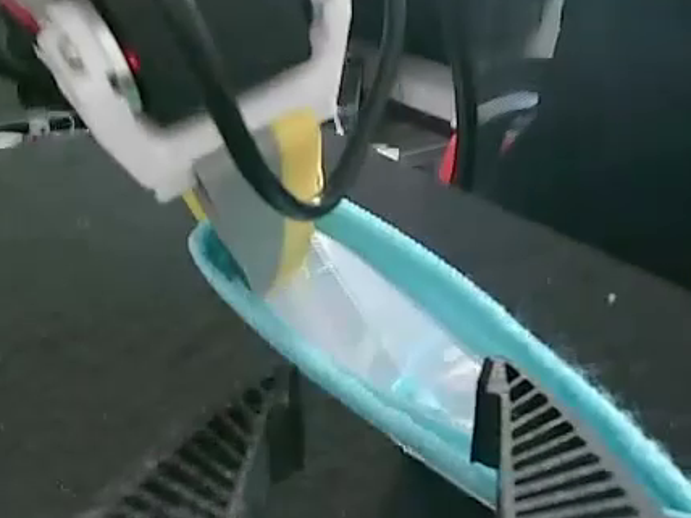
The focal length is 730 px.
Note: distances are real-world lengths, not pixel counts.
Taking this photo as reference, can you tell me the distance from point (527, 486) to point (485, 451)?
2.2 centimetres

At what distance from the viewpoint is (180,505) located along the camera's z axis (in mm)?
94

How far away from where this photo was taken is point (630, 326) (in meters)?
0.422

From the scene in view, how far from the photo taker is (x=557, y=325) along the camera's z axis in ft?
1.381

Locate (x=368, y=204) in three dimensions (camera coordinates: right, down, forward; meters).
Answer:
(0.017, -0.040, 0.537)

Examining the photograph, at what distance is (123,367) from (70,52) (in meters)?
0.284

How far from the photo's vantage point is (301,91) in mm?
134

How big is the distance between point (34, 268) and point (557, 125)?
0.512m

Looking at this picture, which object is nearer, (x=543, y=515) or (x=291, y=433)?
(x=543, y=515)

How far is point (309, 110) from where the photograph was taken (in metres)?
0.137

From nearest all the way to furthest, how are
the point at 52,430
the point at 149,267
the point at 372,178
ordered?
1. the point at 52,430
2. the point at 149,267
3. the point at 372,178

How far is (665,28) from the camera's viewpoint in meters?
0.612

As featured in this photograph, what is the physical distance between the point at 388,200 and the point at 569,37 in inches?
11.18

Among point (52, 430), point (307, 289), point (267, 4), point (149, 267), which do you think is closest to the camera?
point (267, 4)

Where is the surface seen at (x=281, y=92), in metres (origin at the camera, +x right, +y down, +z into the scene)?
(-0.011, -0.030, 0.132)

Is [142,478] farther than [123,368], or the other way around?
[123,368]

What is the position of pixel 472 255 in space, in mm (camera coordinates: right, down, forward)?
(84, -2, 482)

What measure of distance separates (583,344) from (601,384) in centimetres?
3.4

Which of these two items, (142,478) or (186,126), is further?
(186,126)

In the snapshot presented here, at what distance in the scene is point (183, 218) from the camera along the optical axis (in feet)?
1.650

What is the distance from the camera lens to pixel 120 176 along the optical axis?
550 mm

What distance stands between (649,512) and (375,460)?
0.245 m

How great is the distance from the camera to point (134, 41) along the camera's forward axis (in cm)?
11.5
